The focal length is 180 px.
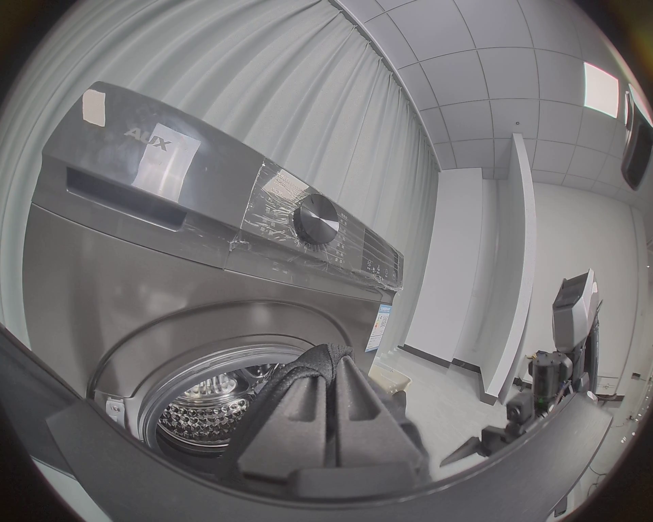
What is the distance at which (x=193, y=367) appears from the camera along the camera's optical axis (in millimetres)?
143

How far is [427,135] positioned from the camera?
1962 millimetres

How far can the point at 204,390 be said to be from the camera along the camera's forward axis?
0.39 metres

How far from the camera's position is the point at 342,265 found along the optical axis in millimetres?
247

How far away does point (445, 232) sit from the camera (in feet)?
7.40

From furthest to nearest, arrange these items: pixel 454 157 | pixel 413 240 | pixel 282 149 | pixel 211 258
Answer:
pixel 454 157
pixel 413 240
pixel 282 149
pixel 211 258

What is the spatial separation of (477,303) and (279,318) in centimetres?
270.3

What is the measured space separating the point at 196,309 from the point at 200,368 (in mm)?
72

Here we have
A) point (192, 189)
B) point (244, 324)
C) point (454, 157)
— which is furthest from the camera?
point (454, 157)

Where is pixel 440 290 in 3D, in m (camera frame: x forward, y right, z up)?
(2.104, 1.534, -0.413)

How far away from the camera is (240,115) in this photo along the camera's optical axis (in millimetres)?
545

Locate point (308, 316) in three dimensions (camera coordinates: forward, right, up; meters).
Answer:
(0.243, -0.025, -0.081)

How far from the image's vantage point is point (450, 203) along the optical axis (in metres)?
2.30

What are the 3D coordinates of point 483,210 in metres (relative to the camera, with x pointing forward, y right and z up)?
(2.016, 2.310, 0.732)

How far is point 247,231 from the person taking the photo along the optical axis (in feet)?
0.50

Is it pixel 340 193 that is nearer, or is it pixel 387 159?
pixel 340 193

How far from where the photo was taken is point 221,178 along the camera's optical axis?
135mm

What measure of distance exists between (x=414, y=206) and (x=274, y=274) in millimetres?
1978

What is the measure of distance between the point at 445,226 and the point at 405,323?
1509mm

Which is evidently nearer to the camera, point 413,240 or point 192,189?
point 192,189

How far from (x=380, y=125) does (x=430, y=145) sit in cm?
159.5

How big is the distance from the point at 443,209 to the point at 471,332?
182.5 cm

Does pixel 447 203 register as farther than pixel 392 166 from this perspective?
Yes
